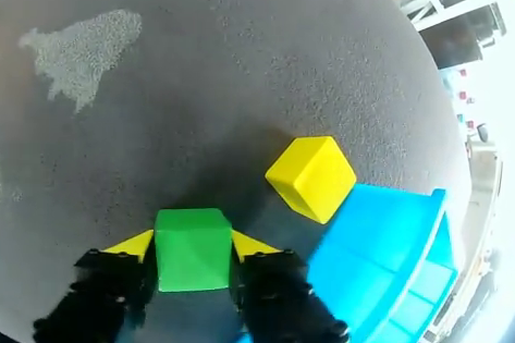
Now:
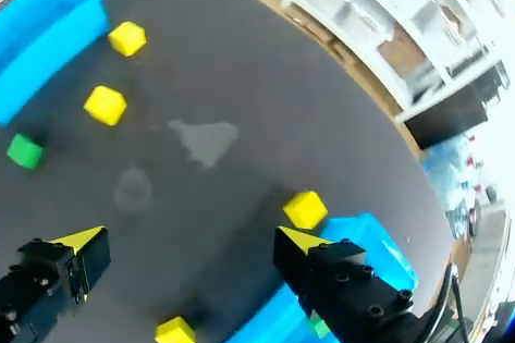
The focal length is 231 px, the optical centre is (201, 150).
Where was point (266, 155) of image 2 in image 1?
[207, 59]
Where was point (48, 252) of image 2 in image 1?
on the gripper
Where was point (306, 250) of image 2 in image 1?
on the gripper
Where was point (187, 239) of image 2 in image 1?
[72, 253]
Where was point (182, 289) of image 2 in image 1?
hidden
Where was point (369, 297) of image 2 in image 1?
on the gripper
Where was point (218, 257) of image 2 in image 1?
hidden
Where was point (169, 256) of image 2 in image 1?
[56, 281]
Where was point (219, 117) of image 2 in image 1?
[102, 2]
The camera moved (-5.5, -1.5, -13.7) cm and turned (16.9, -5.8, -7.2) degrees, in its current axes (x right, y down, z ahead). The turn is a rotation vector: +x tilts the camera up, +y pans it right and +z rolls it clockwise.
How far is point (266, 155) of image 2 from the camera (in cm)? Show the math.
Match in image 1: (207, 59)
Lens distortion: too large to triangulate
Depth by eye ~ 25.3 cm
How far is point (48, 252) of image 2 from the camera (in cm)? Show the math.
Match in image 1: it moves with the camera, so can't triangulate
Depth by eye ~ 6.3 cm
